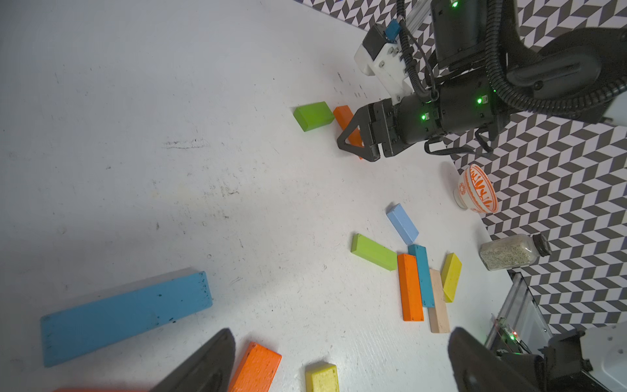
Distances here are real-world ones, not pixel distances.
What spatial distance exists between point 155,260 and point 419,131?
30.2cm

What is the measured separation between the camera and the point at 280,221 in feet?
0.832

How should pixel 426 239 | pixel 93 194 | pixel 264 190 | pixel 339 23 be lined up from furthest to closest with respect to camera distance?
1. pixel 339 23
2. pixel 426 239
3. pixel 264 190
4. pixel 93 194

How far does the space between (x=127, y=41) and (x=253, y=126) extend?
0.453 ft

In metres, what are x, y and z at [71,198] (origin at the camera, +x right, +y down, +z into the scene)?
(-0.195, -0.008, 0.164)

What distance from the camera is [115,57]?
21.5 centimetres

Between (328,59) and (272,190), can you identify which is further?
(328,59)

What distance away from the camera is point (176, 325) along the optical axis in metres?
0.173

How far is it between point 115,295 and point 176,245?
48 mm

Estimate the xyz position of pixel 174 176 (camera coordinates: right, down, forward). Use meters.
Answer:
(-0.150, -0.029, 0.207)

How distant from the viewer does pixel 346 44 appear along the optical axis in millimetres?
502

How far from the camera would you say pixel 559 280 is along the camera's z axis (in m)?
0.525

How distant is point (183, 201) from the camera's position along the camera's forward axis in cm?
20.4

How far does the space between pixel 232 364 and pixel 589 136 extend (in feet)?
2.297

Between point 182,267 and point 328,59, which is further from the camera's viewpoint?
point 328,59

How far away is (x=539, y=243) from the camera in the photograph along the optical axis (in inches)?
16.72

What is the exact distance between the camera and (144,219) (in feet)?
0.602

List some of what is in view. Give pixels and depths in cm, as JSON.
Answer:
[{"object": "orange block", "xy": [254, 368], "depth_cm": 18.2}, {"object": "yellow block", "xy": [322, 376], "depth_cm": 20.9}]
